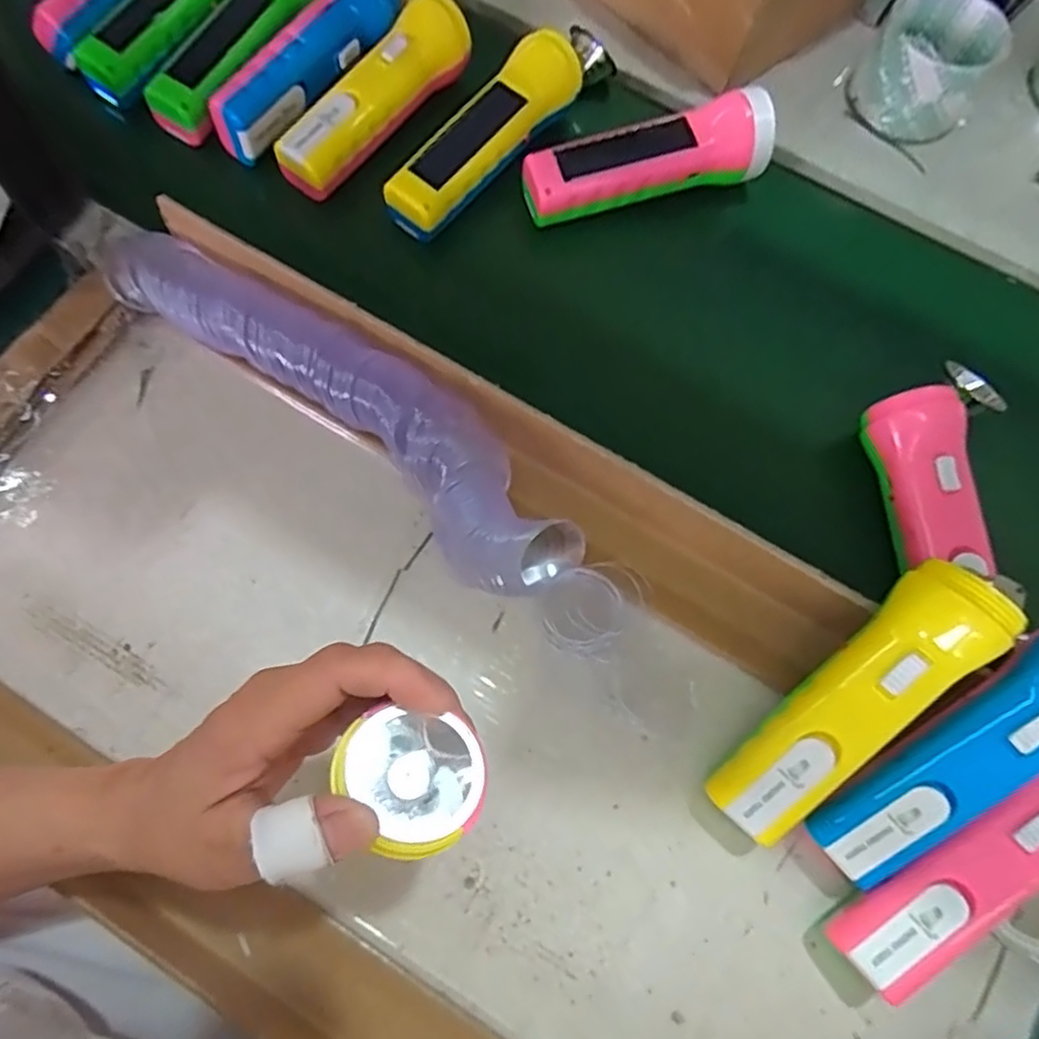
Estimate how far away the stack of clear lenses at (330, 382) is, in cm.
39.4
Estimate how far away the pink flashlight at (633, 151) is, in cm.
45.9
